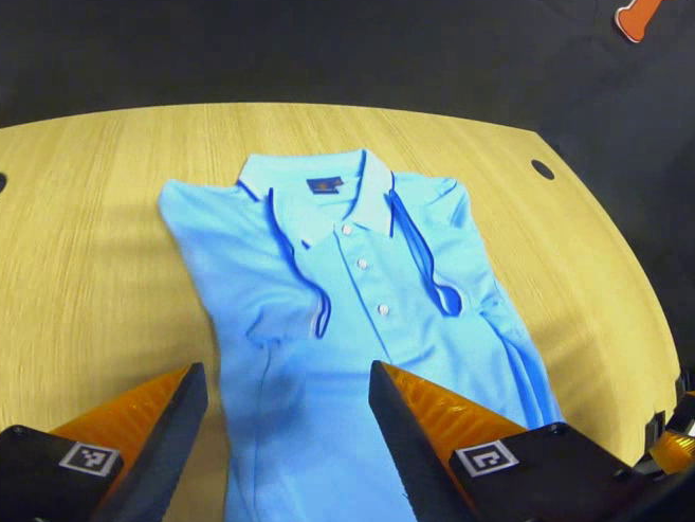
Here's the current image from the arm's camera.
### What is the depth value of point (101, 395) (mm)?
173 mm

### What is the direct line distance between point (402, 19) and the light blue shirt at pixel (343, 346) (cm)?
40.8 cm

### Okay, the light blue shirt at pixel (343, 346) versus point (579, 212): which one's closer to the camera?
the light blue shirt at pixel (343, 346)

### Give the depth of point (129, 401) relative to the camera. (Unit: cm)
10.0 cm

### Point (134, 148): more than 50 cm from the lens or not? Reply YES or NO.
NO

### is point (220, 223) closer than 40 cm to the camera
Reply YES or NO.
YES

